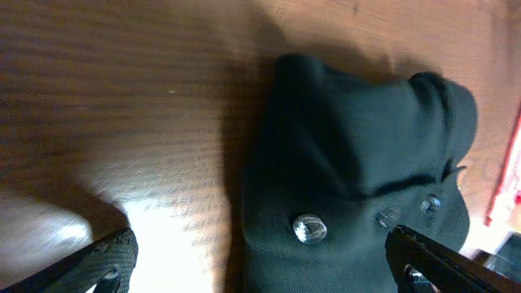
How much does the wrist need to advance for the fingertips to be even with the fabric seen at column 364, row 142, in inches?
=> Still 1.2 in.
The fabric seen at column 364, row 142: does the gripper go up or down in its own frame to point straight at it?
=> The gripper should go up.
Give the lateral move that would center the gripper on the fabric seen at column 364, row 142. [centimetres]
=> My estimate is 4.4 cm to the right.
